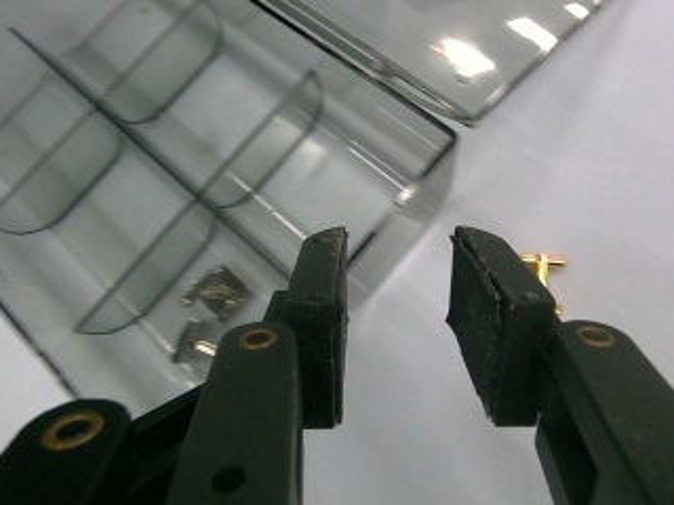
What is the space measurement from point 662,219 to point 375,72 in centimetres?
10.7

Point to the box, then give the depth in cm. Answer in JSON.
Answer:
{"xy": [142, 158], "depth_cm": 19.5}

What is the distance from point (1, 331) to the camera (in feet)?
0.64

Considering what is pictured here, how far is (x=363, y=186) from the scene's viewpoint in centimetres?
17.1

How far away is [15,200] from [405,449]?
187 millimetres

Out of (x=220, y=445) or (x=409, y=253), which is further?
(x=409, y=253)

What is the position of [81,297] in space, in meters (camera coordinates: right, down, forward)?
(-0.099, 0.018, 0.186)

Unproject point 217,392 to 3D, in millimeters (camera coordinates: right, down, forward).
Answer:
(-16, 19, 63)

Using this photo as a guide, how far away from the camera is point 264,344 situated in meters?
0.07

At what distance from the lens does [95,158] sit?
199 mm

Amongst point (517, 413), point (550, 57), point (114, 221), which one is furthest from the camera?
point (114, 221)

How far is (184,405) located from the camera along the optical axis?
2.71 inches

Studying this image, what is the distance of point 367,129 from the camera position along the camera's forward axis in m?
0.18

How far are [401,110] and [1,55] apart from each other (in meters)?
0.17

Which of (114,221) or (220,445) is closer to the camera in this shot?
(220,445)

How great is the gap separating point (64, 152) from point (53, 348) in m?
0.08

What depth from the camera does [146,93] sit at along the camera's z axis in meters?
0.20

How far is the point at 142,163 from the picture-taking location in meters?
0.19
